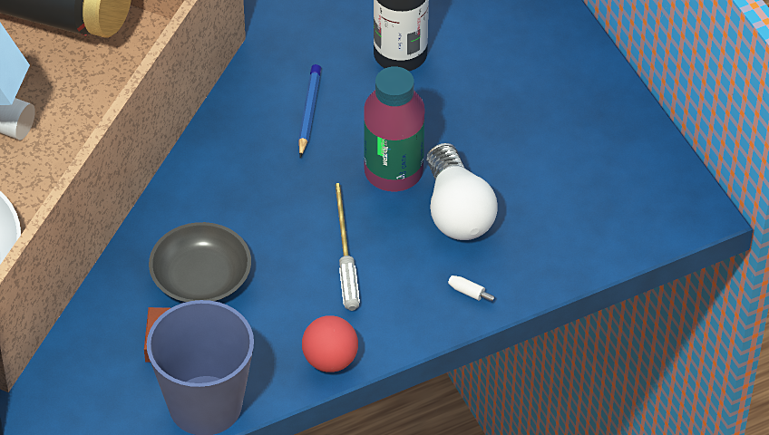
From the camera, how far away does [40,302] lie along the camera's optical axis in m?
2.049

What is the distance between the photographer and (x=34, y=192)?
85.40 inches

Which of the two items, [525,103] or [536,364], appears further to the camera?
[536,364]

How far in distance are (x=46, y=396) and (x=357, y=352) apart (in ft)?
0.782

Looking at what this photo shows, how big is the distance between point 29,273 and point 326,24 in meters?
0.408

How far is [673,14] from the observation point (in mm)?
2155

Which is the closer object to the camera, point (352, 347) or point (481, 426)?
point (352, 347)

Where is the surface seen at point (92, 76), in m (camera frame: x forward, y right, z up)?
(2.247, -0.242, 0.117)

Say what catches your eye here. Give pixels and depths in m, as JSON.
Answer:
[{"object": "screwdriver", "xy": [346, 264], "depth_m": 2.114}, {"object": "plug", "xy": [470, 288], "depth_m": 2.102}]

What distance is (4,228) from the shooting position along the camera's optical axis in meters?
2.118

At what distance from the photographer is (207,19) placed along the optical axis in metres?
2.178

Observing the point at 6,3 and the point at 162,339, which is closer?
the point at 162,339

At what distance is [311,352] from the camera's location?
203.8cm

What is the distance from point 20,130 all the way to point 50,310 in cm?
18.8

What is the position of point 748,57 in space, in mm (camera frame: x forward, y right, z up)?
(2056, 276, 121)

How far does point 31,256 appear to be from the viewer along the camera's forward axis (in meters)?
2.001

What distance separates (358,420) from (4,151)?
3.040 ft

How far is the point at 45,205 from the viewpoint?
201.1 cm
